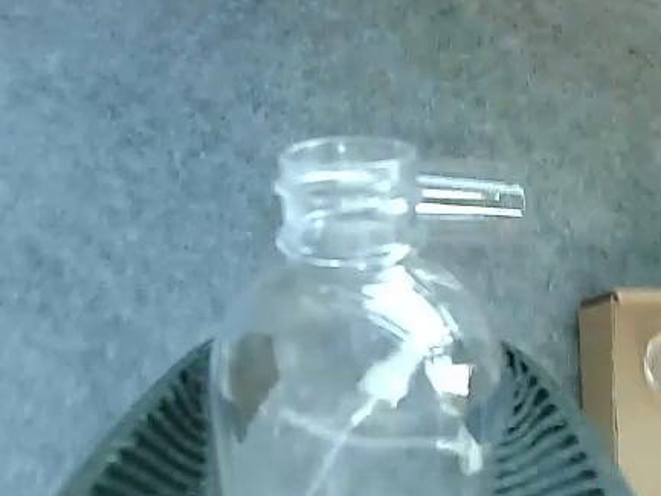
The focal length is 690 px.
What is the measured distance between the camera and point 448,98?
36.8cm

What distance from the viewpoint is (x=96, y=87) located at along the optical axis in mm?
357

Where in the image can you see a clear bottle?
(344, 310)

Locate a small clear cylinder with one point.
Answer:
[469, 200]

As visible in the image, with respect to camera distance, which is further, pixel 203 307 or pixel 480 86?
pixel 480 86

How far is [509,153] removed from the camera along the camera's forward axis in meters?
0.364

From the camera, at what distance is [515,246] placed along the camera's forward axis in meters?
0.352

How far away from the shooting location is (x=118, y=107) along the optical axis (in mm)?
356

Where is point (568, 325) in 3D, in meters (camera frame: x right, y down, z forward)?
(0.121, 0.040, 0.344)

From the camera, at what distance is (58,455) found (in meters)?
0.319

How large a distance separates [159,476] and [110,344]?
9.77 inches

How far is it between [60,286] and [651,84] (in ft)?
1.083

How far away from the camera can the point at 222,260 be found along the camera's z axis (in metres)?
0.342

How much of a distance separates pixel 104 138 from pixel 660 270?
294 mm

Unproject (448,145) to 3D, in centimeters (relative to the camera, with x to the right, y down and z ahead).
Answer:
(6.3, -5.5, 36.2)

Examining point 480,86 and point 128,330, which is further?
point 480,86

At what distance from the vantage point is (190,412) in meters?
0.107

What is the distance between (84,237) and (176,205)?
4.5 centimetres
